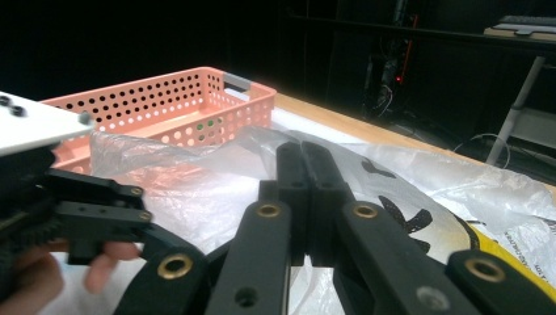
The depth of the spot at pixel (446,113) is 163.8 cm.
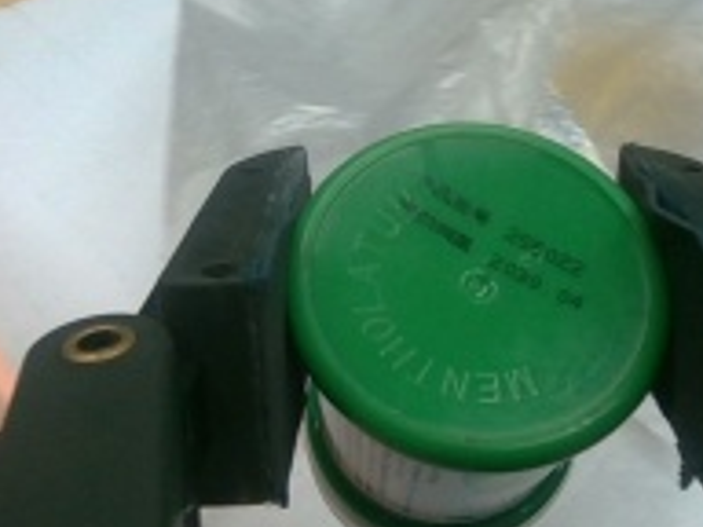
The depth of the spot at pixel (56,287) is 29.8 cm.
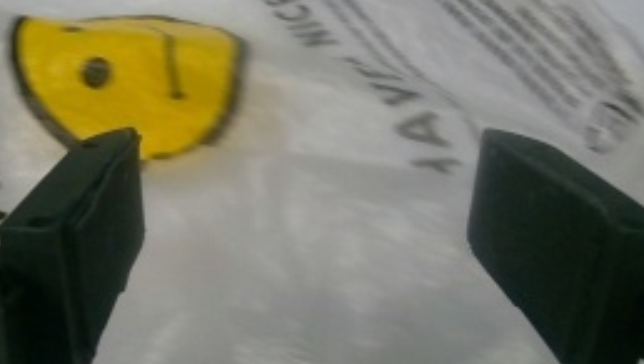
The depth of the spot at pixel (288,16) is 25.1 cm.
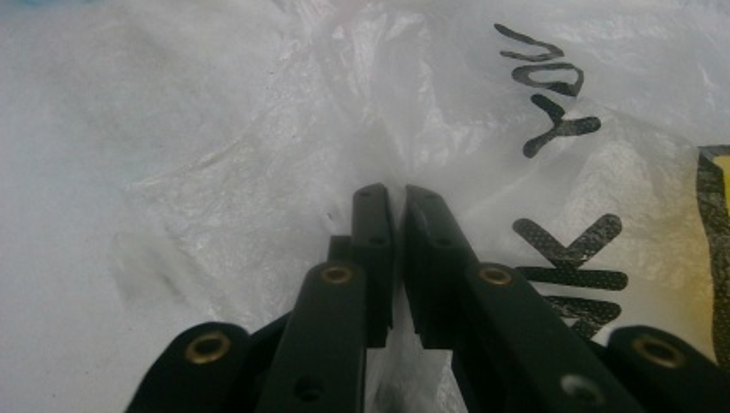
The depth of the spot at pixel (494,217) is 10.1 cm.
